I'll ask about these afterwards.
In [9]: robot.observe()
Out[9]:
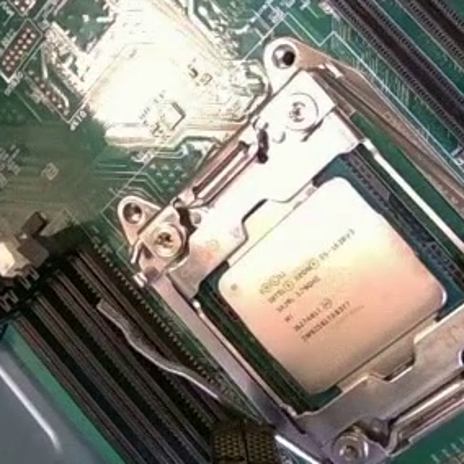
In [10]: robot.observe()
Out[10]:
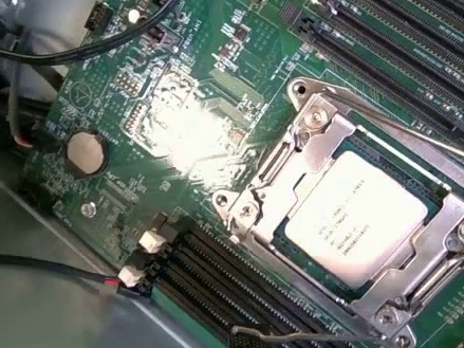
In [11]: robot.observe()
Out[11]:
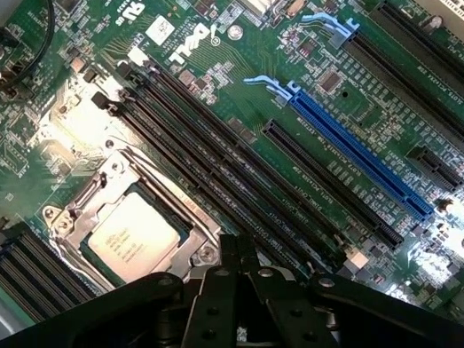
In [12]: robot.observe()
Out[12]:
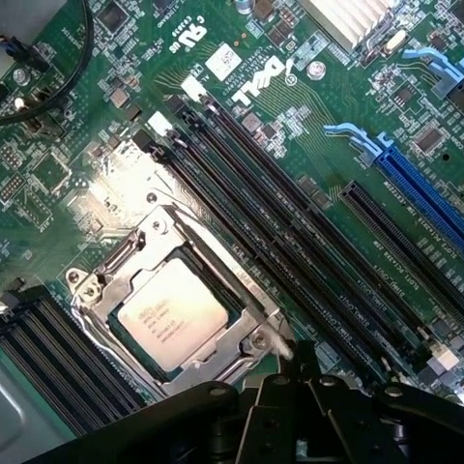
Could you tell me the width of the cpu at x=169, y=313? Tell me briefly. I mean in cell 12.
A grasp on the cpu at x=169, y=313 requires a jaw opening of about 4.1 cm.
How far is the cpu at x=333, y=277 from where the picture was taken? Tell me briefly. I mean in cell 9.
From the lens, the cpu at x=333, y=277 is about 14.7 cm away.
